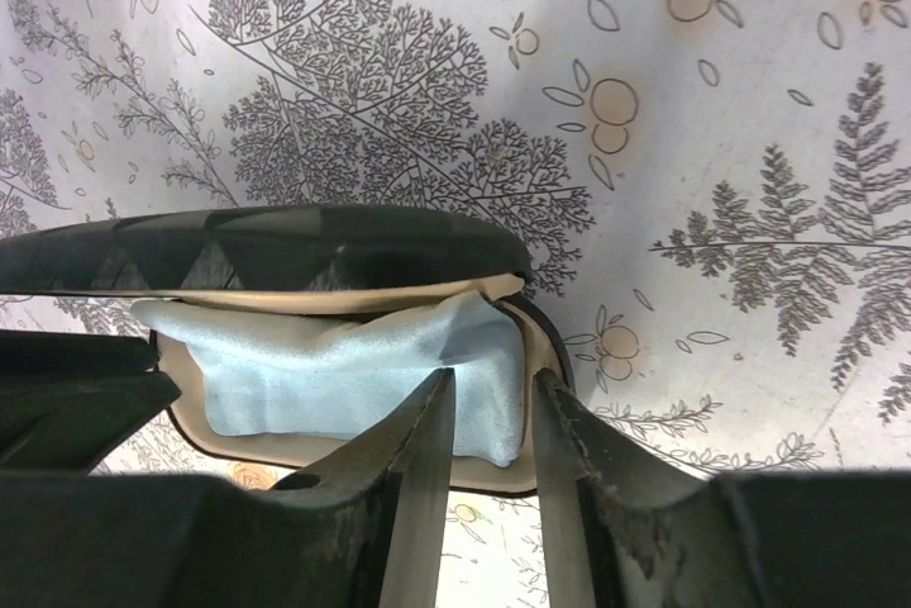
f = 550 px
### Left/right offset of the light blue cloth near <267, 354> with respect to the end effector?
left: 0.059 m

